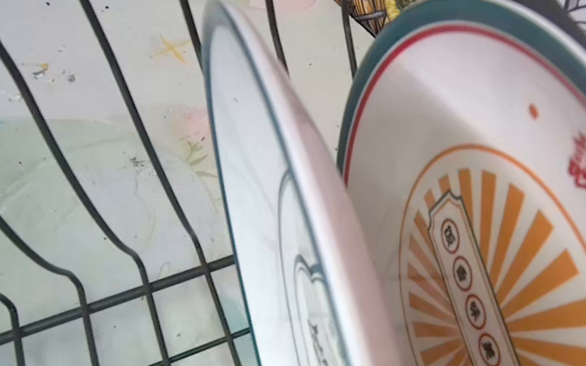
(1) Is the spot at (447, 47) more remote from the camera than the spot at (288, 272)? (Y/N)
Solution: N.
(2) Estimate how far from the lens the spot at (449, 357) is. Reply in plain English.
Solution: Depth: 15.5 centimetres.
(3) please estimate depth for the spot at (523, 359)
Reply in plain English.
Solution: Roughly 12.1 centimetres from the viewpoint.
(4) How far away from the viewer does the spot at (263, 52) sit? Reply in plain English.
Solution: 9.8 centimetres, roughly.
(5) Which one is deeper in the image, the spot at (336, 278) or the spot at (572, 9)? Reply in plain English.
Solution: The spot at (572, 9) sits farther back.
(6) What's the 3D distance the spot at (288, 272) to the spot at (447, 47)? Reply in plain English.
Solution: Around 7.8 centimetres.
(7) If you stretched a string from the spot at (263, 52) straight to the spot at (336, 278), how long would it be? Reply in plain English.
Solution: About 4.7 centimetres apart.
